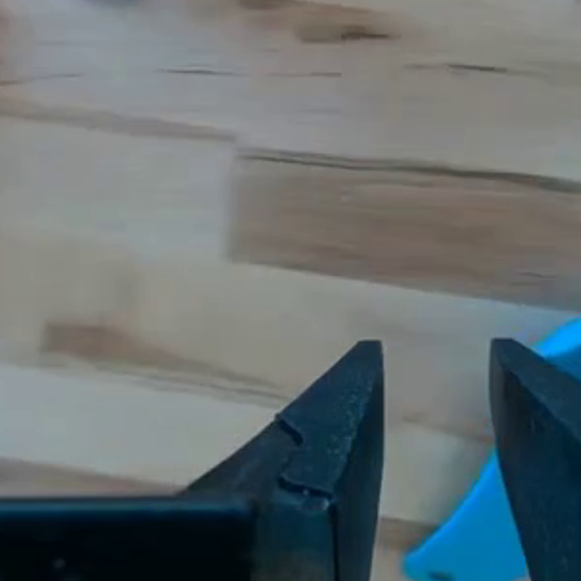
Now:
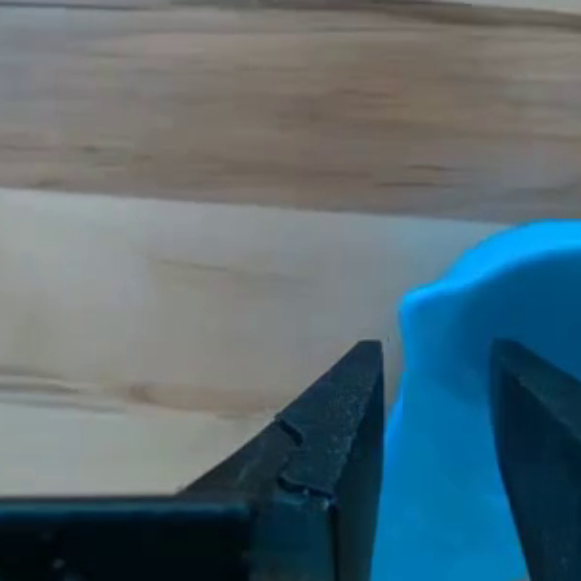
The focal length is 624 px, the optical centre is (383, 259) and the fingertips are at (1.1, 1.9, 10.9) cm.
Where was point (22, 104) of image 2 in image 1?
[293, 219]
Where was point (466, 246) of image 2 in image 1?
[556, 328]
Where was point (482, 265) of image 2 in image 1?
[564, 341]
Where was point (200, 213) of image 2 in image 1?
[391, 292]
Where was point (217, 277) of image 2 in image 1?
[396, 332]
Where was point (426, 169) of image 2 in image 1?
[531, 276]
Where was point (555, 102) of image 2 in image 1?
out of view
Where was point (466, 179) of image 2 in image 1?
[557, 283]
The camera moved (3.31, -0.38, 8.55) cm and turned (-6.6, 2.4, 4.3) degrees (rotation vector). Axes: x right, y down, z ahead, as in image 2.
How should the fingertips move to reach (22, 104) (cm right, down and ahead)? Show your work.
In image 1: (293, 219)
Lens distortion: small
Corrected for the turn = (293, 219) rotated by (6.6, -2.4, -4.3) degrees = (259, 154)
Shift in x = 259 − 22 = 237 px
Pixels from centre = 259 − 383 = -124 px
Depth = (focal length × move right − pixels from centre × move ahead) ÷ shift = (624 × 3.31 − (-124) × 8.55) ÷ 237 = (2065.44 − (-1060.2)) ÷ 237 = 3125.64 ÷ 237 = 13.2 cm
Right of the camera = (x − centre x) × depth ÷ focal length = (22 − 383) × 13.2 ÷ 624 = -7.6 cm
Down from the camera = (y − centre y) × depth ÷ focal length = (104 − 259) × 13.2 ÷ 624 = -3.3 cm
Offset = (right, down, depth) − fingertips = (-7.6, -3.3, 13.2) − (1.1, 1.9, 10.9) = (-8.7, -5.2, 2.3) cm
If I closed now, would that point be between the fingertips? no
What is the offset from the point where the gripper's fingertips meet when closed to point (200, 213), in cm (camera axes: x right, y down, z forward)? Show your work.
In image 1: (391, 292)
Lens distortion: small
Corrected for the turn = (391, 292) rotated by (6.6, -2.4, -4.3) degrees = (365, 220)
Shift in x = 365 − 200 = 165 px
Pixels from centre = 365 − 383 = -18 px
Depth = (focal length × move right − pixels from centre × move ahead) ÷ shift = (624 × 3.31 − (-18) × 8.55) ÷ 165 = (2065.44 − (-153.9)) ÷ 165 = 2219.34 ÷ 165 = 13.5 cm
Right of the camera = (x − centre x) × depth ÷ focal length = (200 − 383) × 13.5 ÷ 624 = -4.0 cm
Down from the camera = (y − centre y) × depth ÷ focal length = (213 − 259) × 13.5 ÷ 624 = -1.0 cm
Offset = (right, down, depth) − fingertips = (-4.0, -1.0, 13.5) − (1.1, 1.9, 10.9) = (-5.1, -2.9, 2.6) cm
If I closed now, would that point be between the fingertips? no
